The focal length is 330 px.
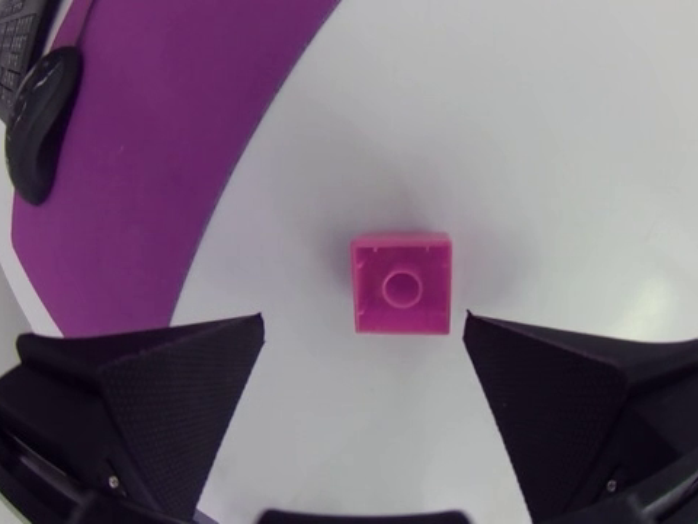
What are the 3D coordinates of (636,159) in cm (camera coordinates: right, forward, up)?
(11.9, 9.3, 4.0)

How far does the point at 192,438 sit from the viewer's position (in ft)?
0.211

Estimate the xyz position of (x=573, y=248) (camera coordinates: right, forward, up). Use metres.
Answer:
(0.089, 0.109, 0.004)

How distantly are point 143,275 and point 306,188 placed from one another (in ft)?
0.367

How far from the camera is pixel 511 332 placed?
0.254 feet

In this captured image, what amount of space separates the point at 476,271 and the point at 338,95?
3.44 inches

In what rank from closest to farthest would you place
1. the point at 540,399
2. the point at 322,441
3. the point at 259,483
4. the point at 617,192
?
1. the point at 540,399
2. the point at 617,192
3. the point at 322,441
4. the point at 259,483

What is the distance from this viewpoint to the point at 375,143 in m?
0.118

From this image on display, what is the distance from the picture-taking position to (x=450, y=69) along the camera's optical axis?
104 millimetres

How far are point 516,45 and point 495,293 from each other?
0.100 metres

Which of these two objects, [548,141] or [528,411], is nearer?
[528,411]

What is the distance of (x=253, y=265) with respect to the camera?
0.143m

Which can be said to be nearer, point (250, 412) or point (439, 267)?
point (439, 267)

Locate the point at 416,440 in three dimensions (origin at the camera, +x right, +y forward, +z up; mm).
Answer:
(33, 147, -91)

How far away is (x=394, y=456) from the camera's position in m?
0.153

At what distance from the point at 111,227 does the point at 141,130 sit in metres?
0.062

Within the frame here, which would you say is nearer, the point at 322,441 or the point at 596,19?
the point at 596,19

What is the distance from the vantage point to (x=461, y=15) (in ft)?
0.318

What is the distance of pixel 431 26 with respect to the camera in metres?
0.101

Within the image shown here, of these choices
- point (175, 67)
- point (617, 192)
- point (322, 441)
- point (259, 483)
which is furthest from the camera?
point (259, 483)

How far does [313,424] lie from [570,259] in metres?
0.145

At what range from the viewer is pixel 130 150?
0.144 meters

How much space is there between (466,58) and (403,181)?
0.055 meters
